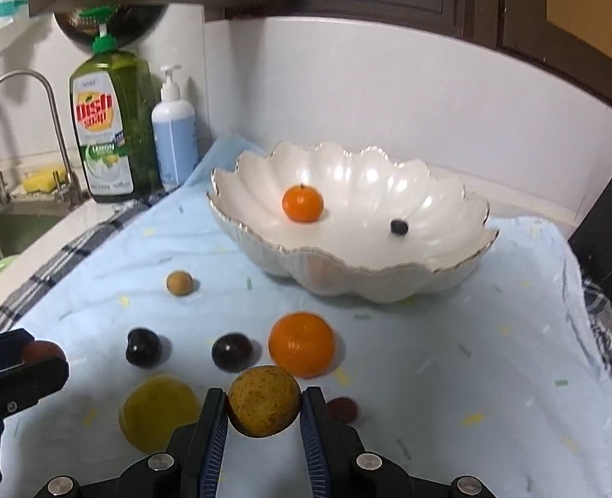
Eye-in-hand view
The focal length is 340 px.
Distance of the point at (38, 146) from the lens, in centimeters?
53.7 cm
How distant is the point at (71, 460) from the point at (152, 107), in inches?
17.2 in
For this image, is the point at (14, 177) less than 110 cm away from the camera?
yes
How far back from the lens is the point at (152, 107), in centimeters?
41.7 cm
